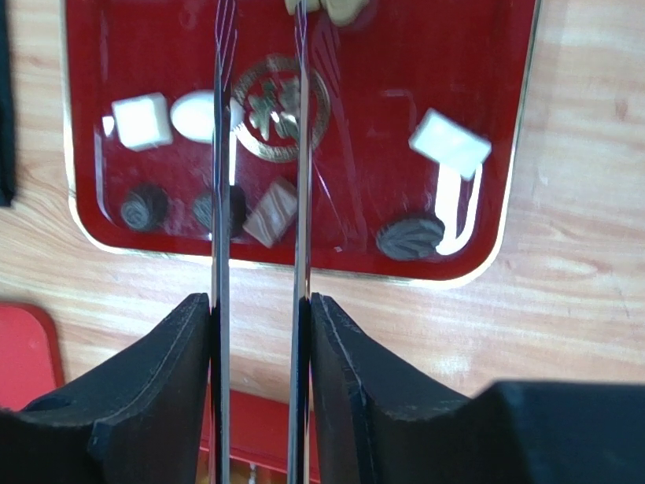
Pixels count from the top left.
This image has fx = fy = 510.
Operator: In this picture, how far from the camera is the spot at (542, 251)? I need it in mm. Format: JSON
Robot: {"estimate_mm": 285}
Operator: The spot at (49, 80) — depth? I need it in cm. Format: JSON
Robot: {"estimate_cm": 29.0}
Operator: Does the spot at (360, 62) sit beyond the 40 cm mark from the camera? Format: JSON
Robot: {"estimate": false}
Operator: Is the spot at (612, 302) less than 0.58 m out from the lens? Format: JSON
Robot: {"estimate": true}
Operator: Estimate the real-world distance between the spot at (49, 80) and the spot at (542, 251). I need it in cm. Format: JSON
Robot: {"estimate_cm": 29.9}
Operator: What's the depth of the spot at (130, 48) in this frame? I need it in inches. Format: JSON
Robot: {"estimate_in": 11.0}
